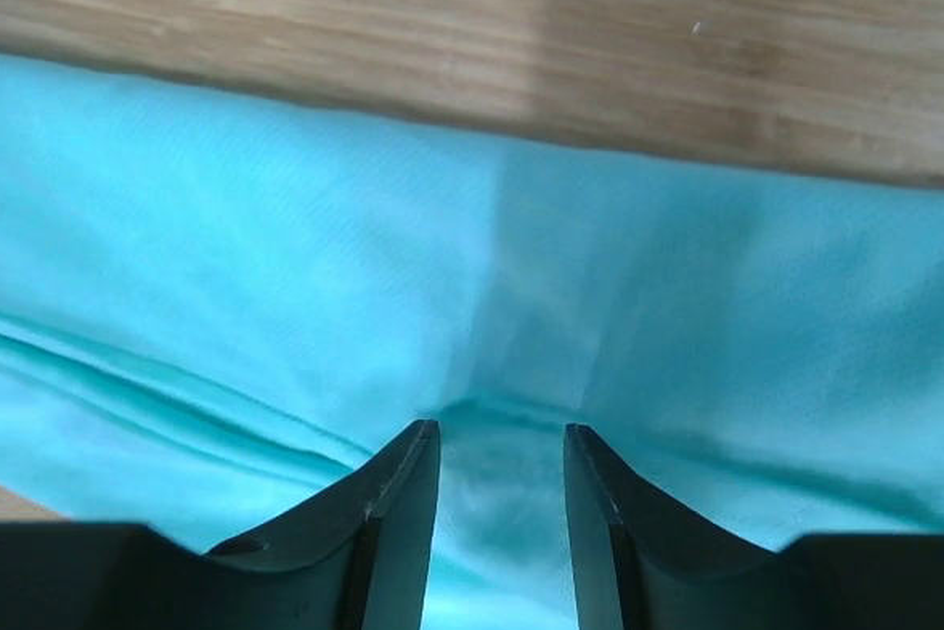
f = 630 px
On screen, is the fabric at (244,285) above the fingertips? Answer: yes
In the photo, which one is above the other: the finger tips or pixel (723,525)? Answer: the finger tips
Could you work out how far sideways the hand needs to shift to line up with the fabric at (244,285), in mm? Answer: left 75
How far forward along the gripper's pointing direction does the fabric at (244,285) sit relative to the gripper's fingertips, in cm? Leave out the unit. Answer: 5.1
